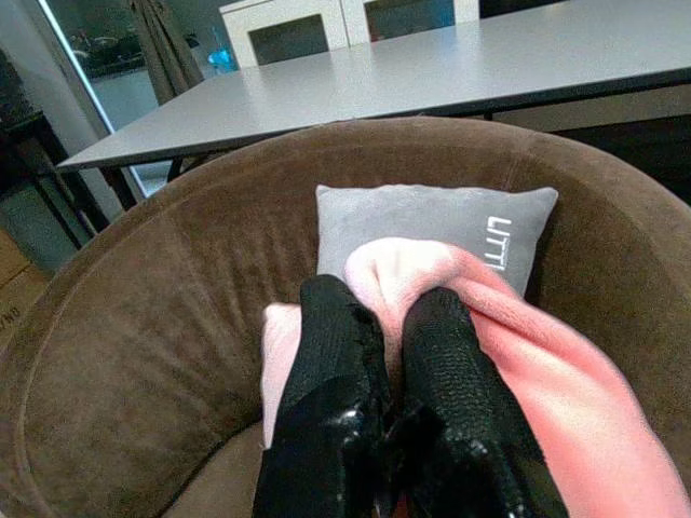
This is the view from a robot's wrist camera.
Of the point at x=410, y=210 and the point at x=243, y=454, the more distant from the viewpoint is the point at x=243, y=454.
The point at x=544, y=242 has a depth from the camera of 47.6 cm.
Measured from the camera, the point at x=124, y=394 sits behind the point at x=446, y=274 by 46.9 cm.
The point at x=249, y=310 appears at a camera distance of 62.6 cm.
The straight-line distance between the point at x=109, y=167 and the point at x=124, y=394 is 50.3 cm.
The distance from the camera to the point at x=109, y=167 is 87.0 cm.
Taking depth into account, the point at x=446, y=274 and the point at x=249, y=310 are 56.2 cm apart.
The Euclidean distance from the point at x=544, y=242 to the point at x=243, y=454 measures 50.2 cm.
